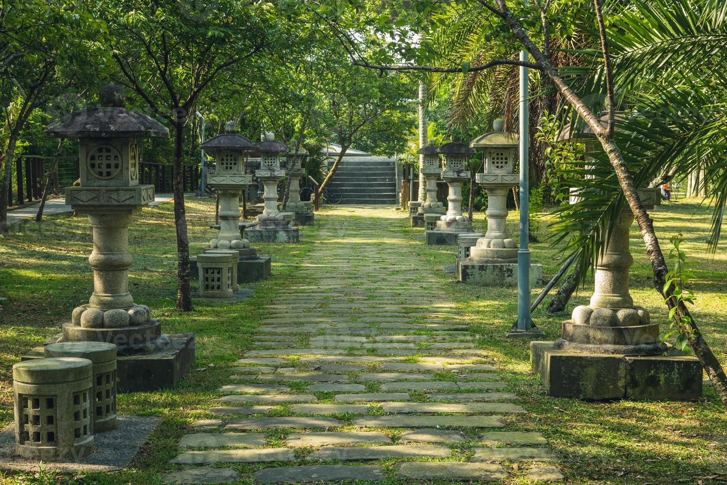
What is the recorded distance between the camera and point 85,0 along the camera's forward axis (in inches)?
324

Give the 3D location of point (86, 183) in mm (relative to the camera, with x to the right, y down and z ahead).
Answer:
(-2226, -477, 6270)

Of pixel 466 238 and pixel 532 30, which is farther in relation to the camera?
pixel 466 238

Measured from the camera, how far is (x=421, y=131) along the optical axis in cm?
2492

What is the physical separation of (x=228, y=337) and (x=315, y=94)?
9.14m

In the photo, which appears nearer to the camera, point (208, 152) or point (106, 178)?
point (106, 178)

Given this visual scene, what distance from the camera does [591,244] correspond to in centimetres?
516

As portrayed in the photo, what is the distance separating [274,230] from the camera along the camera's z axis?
18.0 meters

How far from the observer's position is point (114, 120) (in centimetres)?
625

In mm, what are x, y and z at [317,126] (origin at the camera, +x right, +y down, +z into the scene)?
(-1313, -3346, 22422)

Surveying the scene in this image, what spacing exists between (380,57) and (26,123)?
17.3 m

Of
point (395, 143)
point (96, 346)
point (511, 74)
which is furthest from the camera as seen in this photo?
point (395, 143)

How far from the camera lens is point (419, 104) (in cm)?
1891

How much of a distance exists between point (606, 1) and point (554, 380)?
112 inches

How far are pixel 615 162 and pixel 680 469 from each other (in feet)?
5.84

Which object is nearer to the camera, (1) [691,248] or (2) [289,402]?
(2) [289,402]

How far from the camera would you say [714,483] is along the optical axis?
416 centimetres

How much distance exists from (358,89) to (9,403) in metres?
19.2

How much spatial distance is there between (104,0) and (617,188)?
5945mm

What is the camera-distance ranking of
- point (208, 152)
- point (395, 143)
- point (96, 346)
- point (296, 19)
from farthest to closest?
point (395, 143), point (208, 152), point (296, 19), point (96, 346)

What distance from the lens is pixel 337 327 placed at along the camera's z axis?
8594mm

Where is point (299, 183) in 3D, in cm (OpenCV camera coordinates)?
(-199, -182, 2408)

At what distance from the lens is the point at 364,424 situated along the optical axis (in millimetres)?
5168
